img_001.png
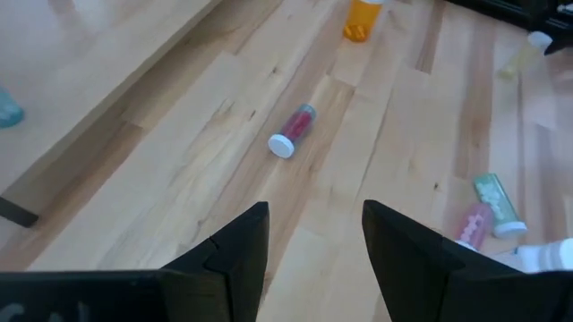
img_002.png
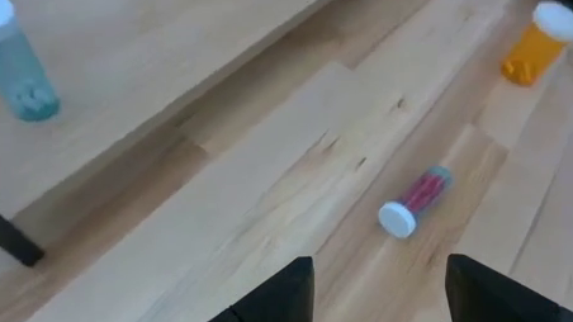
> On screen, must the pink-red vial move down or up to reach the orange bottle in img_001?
up
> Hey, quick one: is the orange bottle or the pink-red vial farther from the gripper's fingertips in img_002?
the orange bottle
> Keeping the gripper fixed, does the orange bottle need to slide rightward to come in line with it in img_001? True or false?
false
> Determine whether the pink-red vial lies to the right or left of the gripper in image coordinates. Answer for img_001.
left
